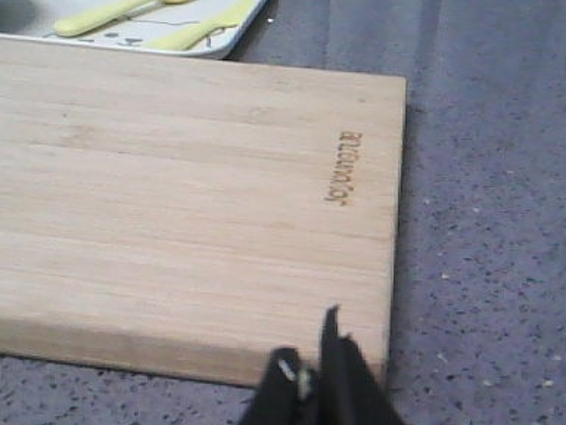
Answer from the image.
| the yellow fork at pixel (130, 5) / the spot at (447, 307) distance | 15 inches |
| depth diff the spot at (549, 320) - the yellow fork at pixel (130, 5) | -11 inches |
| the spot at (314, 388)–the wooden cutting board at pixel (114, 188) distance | 8 inches |
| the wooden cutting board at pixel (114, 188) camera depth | 11 inches |
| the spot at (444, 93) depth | 17 inches |
